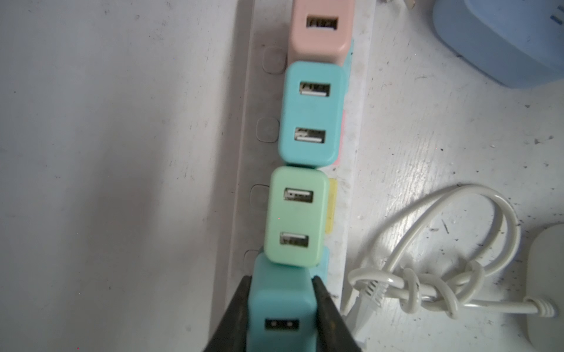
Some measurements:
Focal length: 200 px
The plug @ [298, 196] width? [metres] Reply in plain English.
To grasp the plug @ [298, 196], the gripper must open about 0.025 m.
The blue socket block @ [316, 81] width? [metres] Reply in plain English.
To grasp the blue socket block @ [316, 81], the gripper must open about 0.025 m.
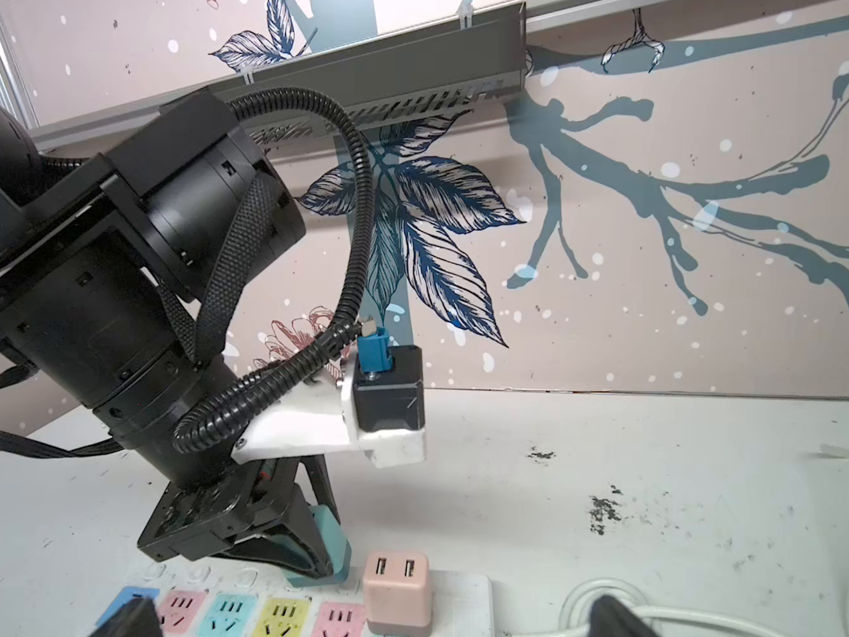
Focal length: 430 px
The pink adapter width? [metres] Reply in plain English.
To grasp the pink adapter, the gripper must open about 0.042 m.
